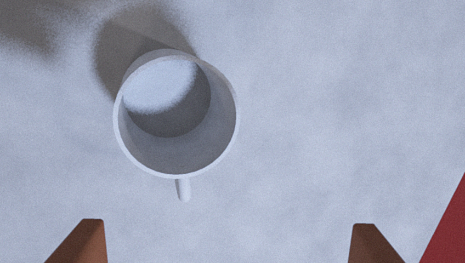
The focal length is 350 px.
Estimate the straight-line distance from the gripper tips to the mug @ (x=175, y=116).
20.9 cm
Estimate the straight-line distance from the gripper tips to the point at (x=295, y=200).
26.8 cm
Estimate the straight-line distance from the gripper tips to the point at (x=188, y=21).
23.2 cm
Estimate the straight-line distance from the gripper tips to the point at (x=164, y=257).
26.0 cm
